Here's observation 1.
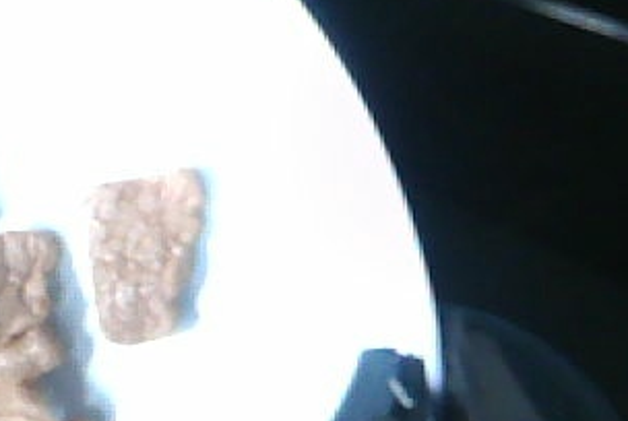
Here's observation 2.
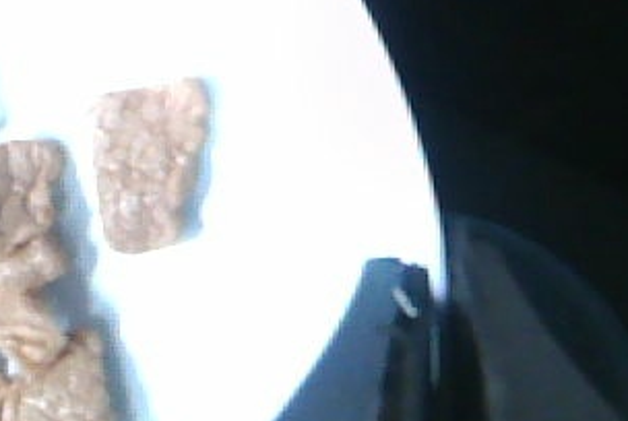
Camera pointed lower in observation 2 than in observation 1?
yes
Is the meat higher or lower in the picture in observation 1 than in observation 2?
lower
